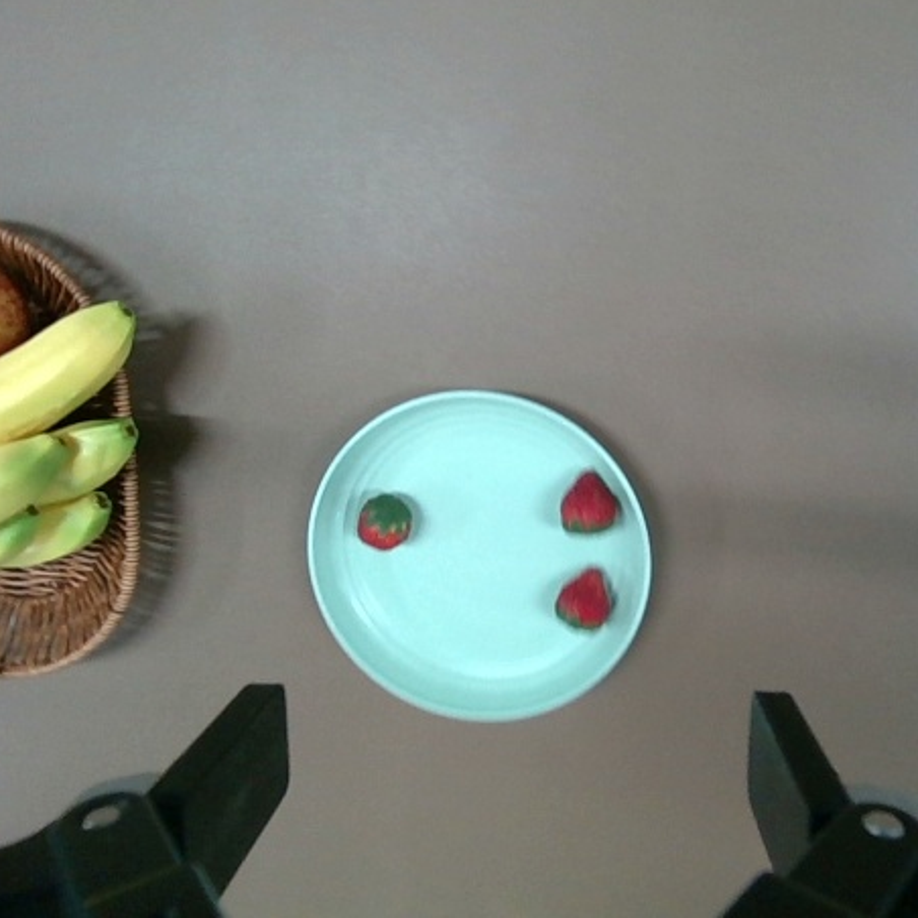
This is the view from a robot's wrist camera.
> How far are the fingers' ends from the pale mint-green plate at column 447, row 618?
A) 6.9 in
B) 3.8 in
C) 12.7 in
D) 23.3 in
C
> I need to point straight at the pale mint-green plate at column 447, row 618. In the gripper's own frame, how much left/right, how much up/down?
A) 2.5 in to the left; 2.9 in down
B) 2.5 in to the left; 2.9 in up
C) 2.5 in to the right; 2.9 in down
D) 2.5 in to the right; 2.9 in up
A
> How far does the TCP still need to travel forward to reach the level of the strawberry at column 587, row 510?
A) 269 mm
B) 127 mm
A
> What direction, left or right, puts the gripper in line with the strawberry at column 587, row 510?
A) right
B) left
A
